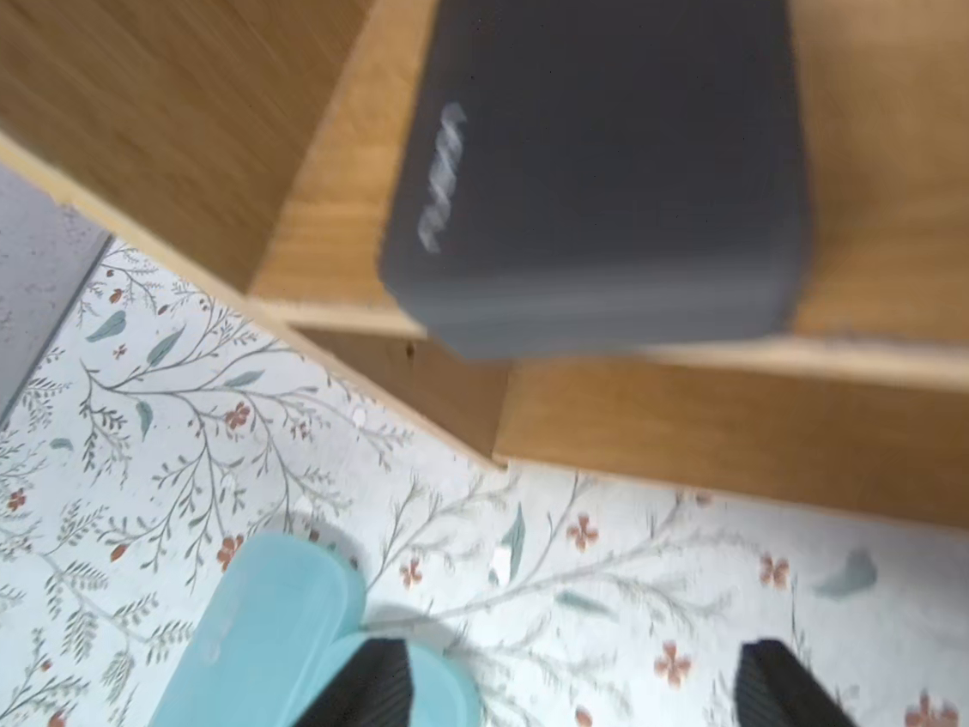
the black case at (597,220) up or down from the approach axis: Up.
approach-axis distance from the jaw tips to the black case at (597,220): 0.026 m.
